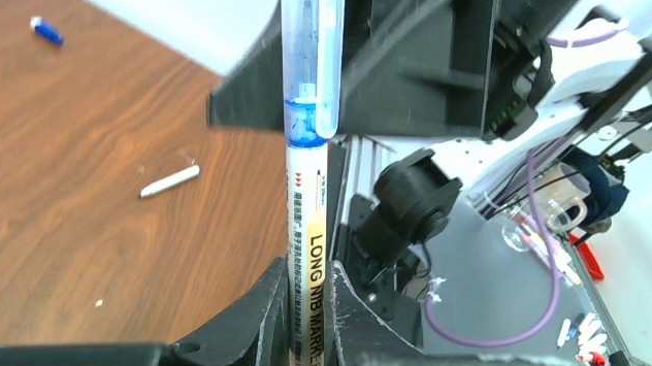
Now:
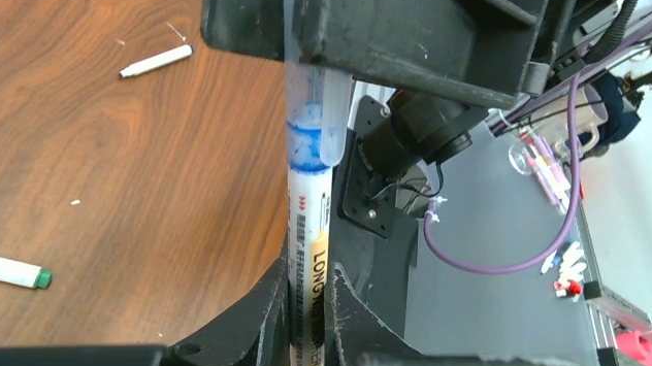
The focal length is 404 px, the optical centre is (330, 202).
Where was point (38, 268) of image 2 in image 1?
hidden
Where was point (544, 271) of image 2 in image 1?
[561, 344]
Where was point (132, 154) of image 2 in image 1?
[149, 259]
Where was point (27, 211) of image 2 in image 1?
[57, 314]
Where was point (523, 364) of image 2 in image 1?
on the gripper
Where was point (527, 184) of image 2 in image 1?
[527, 260]
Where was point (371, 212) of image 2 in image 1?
[372, 296]
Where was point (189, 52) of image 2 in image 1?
[197, 171]
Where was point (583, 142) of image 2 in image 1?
[572, 216]
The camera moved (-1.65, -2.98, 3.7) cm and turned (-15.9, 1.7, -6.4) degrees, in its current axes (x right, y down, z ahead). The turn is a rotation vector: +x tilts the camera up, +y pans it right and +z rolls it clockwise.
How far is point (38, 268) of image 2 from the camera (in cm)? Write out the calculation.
Same point in image 1: hidden, so can't triangulate
Estimated depth ≈ 24.5 cm
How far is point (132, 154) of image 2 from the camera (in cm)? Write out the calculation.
Same point in image 1: (149, 259)
Lens distortion: small
Corrected for the turn = (149, 259) rotated by (15.9, -1.7, 6.4) degrees = (134, 125)
Shift in y = 125 − 154 = -29 px
Pixels from centre = 125 − 202 = -77 px
Depth = (focal length × move down − pixels from centre × move ahead) / shift = (404 × (-2.98) − (-77) × 3.7) / (-29) = (-1203.92 − (-284.9)) / (-29) = -919.02 / (-29) = 31.7 cm
